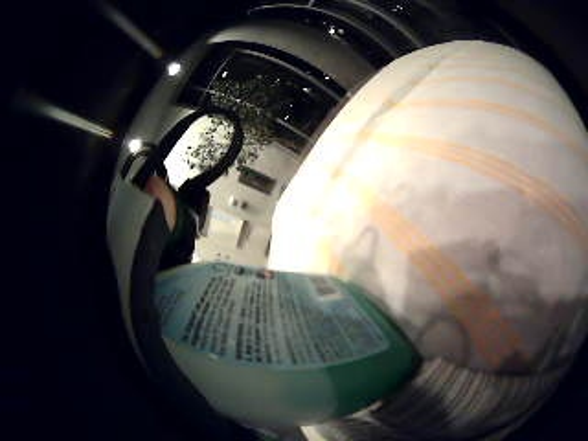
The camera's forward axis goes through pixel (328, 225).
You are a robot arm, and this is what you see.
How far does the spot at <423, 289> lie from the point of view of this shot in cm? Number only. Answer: 5.7
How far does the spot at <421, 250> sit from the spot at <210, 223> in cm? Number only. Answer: 237.2
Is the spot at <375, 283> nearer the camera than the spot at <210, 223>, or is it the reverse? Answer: spot at <375, 283>
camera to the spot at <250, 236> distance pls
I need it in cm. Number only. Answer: 186.9
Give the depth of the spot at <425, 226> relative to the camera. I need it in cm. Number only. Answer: 6.8
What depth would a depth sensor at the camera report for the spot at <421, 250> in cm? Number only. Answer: 6.5
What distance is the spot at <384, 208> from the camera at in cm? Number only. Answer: 9.8
